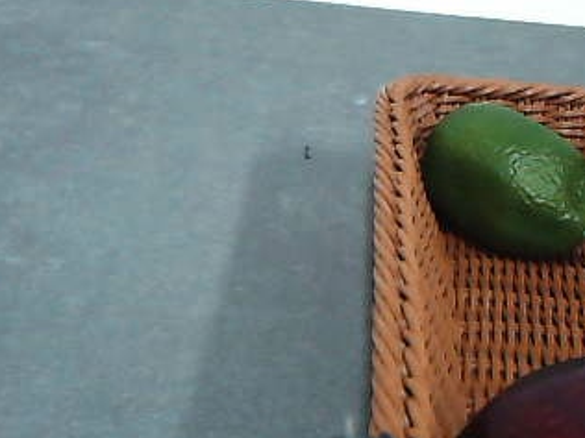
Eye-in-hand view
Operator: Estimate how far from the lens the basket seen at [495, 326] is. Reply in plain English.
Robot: The distance between the lens and the basket seen at [495, 326] is 12.6in.
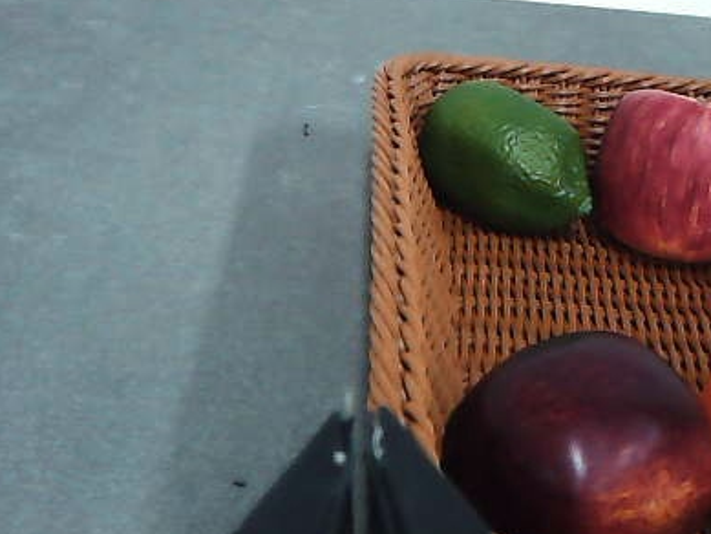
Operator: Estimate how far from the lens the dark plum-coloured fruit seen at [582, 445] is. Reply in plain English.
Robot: The distance between the lens and the dark plum-coloured fruit seen at [582, 445] is 7.7in.
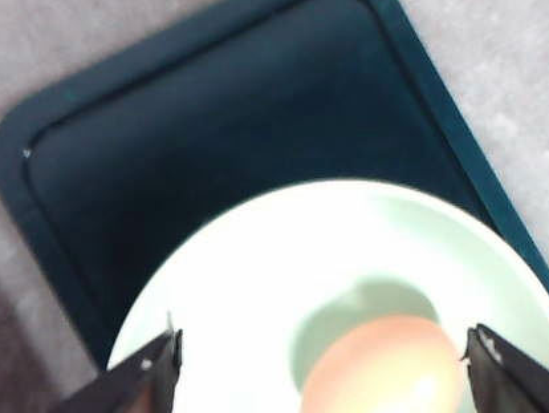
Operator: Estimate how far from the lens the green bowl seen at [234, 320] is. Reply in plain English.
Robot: The distance between the lens and the green bowl seen at [234, 320] is 8.2in.
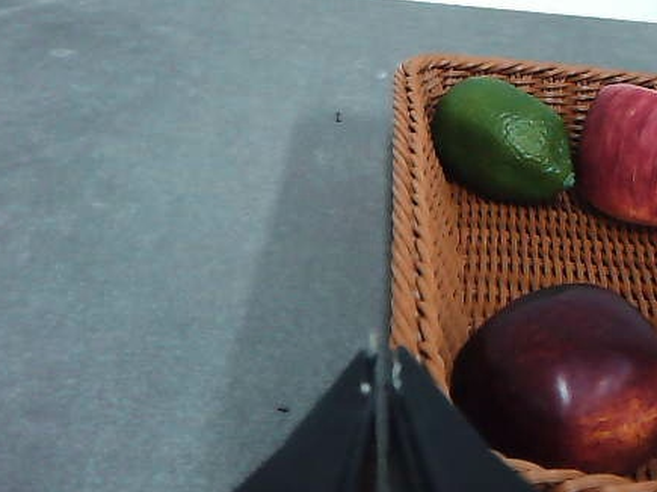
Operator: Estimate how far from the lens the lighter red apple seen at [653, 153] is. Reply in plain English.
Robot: The distance between the lens and the lighter red apple seen at [653, 153] is 12.3in.
